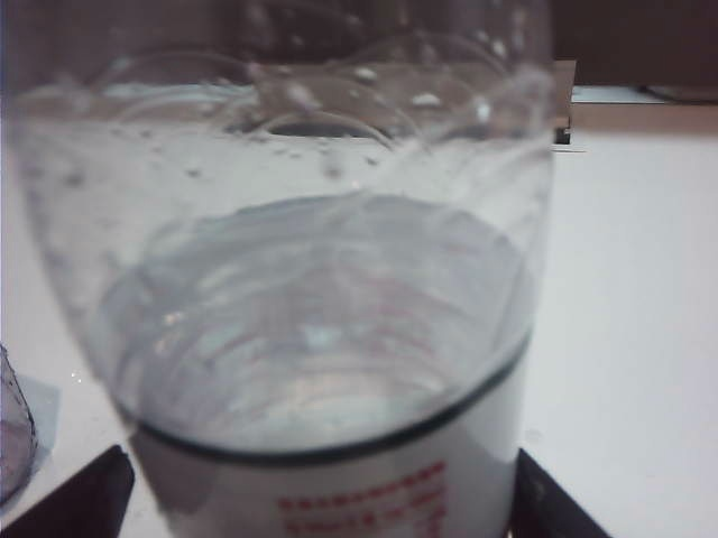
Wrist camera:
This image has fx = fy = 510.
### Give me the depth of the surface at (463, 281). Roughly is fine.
Approximately 31 cm.

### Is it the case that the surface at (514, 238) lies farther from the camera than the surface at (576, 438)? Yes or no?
yes

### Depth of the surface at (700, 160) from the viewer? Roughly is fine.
Maybe 42 cm.

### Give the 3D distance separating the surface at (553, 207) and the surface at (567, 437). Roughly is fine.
Best guess: 21 cm.

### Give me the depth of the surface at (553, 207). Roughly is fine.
Depth: 37 cm.

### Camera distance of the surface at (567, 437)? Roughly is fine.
It's 20 cm away.

